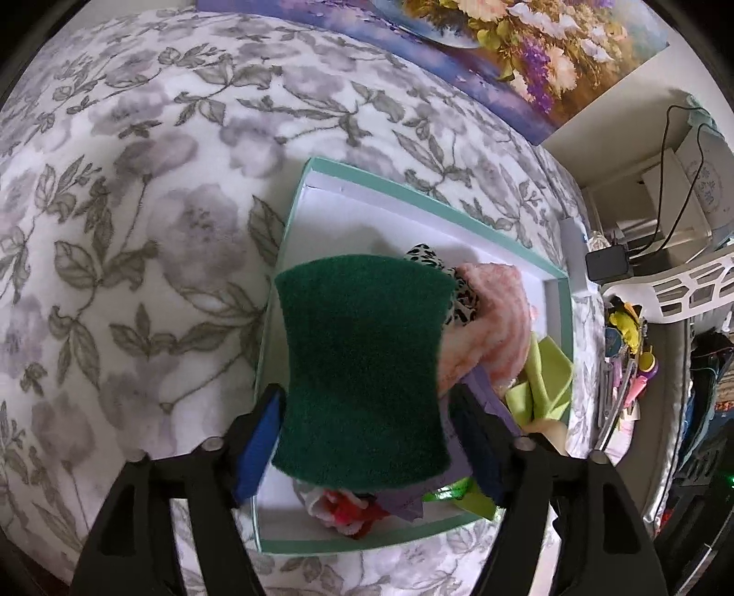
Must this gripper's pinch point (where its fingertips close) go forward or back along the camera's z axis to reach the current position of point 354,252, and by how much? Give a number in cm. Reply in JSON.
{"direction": "forward", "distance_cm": 5.3}

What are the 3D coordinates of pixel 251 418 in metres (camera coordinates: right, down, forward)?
(-0.039, 0.035, 0.086)

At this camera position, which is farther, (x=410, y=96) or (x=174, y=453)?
(x=410, y=96)

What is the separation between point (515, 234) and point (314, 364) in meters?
0.274

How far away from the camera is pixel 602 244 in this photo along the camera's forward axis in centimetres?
35.5

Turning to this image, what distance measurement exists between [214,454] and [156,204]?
15.9 centimetres

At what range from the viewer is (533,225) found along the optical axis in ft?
0.974

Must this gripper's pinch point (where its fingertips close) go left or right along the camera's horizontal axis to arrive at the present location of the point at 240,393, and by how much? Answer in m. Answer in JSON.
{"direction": "left", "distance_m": 0.070}

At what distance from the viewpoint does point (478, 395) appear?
14.1 centimetres

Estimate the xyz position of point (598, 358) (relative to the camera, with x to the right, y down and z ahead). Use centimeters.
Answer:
(38.7, 7.2, 34.6)

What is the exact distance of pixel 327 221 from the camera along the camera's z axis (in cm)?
17.9

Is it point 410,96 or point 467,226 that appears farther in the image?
point 410,96

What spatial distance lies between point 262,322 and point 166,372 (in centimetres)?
6.5

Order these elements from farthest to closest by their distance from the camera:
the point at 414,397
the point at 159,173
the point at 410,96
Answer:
the point at 410,96
the point at 159,173
the point at 414,397

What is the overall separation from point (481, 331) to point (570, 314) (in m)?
0.203

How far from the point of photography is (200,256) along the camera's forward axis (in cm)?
14.4

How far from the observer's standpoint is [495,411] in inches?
5.63

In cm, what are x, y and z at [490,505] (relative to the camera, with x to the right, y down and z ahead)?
(8.8, 13.5, 15.1)

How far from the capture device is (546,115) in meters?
0.299

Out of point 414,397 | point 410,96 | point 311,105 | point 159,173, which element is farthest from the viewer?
point 410,96

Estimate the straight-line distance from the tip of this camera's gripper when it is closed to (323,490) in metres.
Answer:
0.067

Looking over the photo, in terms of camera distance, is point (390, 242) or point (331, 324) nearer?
point (331, 324)

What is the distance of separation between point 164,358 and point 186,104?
199 millimetres

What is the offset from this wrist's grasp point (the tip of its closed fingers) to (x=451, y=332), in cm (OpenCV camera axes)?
(4.5, -2.6, 1.2)

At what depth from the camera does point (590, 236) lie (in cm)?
36.1

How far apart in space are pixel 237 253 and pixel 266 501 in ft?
0.495

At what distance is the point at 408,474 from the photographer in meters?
0.091
